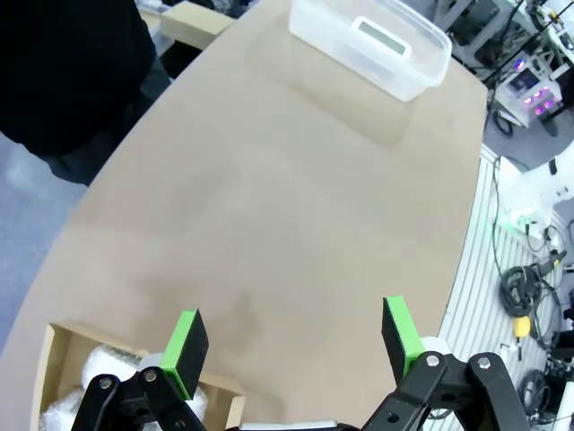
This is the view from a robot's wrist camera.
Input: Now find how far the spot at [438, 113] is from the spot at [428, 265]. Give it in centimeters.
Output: The vector from the spot at [428, 265] to the spot at [438, 113] has a length of 33.9 centimeters.
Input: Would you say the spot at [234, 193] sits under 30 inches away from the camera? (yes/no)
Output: yes
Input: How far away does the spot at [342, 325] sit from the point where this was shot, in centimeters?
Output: The distance between the lens and the spot at [342, 325] is 46.1 centimeters.
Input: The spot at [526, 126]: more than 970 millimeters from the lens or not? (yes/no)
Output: yes
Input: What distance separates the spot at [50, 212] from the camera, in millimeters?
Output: The range from the camera to the spot at [50, 212] is 1198 millimeters.
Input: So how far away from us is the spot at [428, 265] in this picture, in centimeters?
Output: Seen from the camera, the spot at [428, 265] lies at a depth of 52.6 centimeters.
